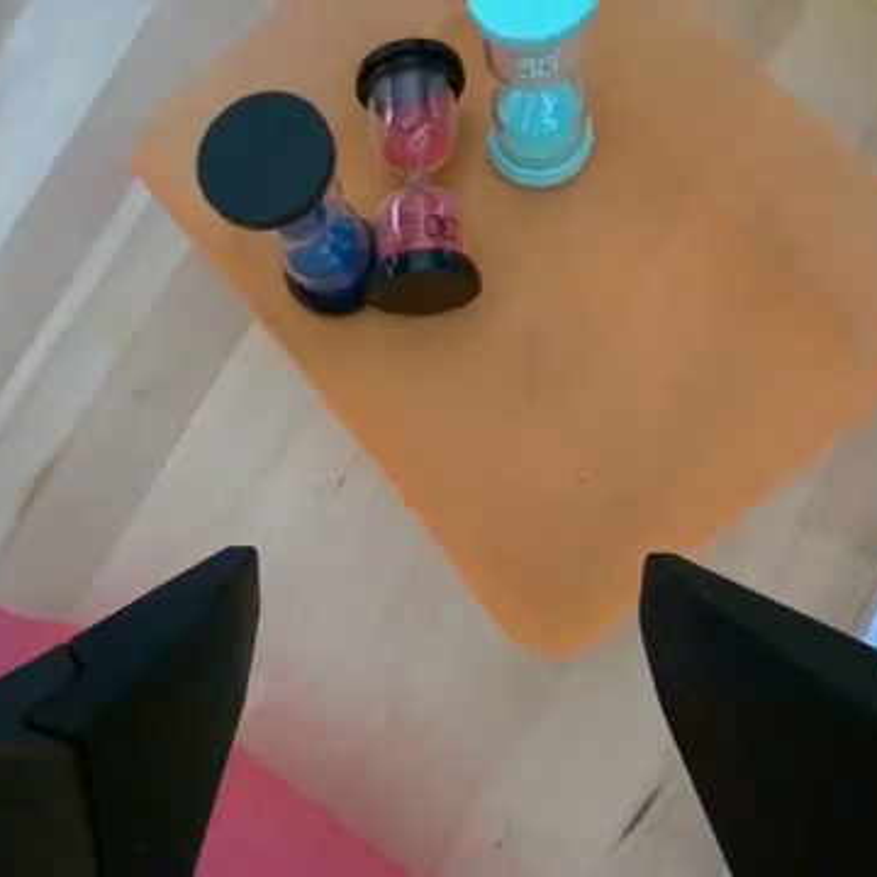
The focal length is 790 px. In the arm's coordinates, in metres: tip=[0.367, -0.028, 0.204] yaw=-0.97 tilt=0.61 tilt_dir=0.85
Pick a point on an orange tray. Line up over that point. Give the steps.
Orange tray: at (656, 317)
Going straight down, the gripper lands at: (491, 617)
Gap right in the image: about 0.071 m
Gap up in the image: about 0.118 m
Image right, in the arm's axes = (cos(yaw), sin(yaw)) = (cos(-0.97), sin(-0.97)) = (0.565, -0.825)
Image up, in the arm's axes = (-sin(yaw), cos(yaw)) = (0.825, 0.565)
Move = gap right * image right + gap up * image up = 0.071 * (0.565, -0.825) + 0.118 * (0.825, 0.565) = (0.137, 0.008) m
Target = tip + move = (0.367, -0.028) + (0.137, 0.008) = (0.504, -0.020) m
Distance to move = sqrt(0.137^2 + 0.008^2) = 0.137 m
Lined up before the move (within 0.02 m)? 0.137 >= 0.02, so no
